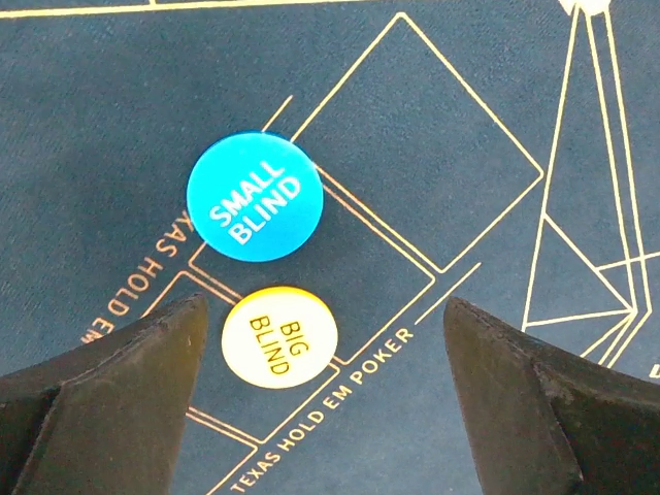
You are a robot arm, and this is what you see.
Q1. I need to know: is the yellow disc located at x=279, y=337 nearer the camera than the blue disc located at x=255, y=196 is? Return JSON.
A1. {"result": false}

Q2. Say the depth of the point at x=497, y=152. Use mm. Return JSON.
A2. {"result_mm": 177}

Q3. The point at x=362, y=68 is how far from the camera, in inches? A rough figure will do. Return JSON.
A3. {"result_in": 6}

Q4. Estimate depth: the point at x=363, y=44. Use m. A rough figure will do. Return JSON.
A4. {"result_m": 0.15}

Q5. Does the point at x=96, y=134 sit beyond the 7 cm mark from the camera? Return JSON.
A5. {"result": true}

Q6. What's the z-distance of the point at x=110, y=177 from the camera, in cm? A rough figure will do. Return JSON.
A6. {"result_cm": 16}

